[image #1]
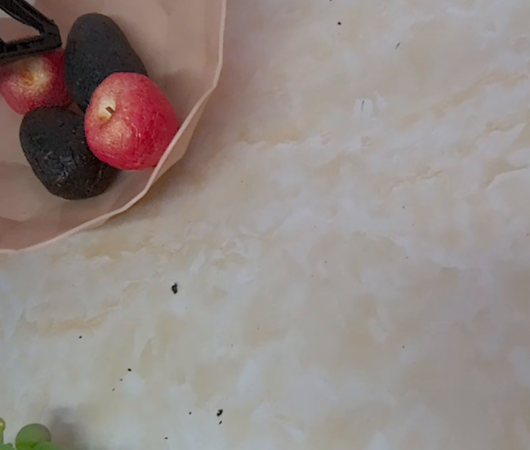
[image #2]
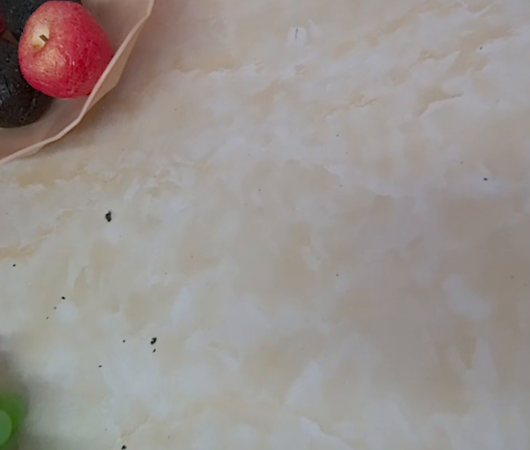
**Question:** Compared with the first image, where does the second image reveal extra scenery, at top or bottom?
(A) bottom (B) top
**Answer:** A

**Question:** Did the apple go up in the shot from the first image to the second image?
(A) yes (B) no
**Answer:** A

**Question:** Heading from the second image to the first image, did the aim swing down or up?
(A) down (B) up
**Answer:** B

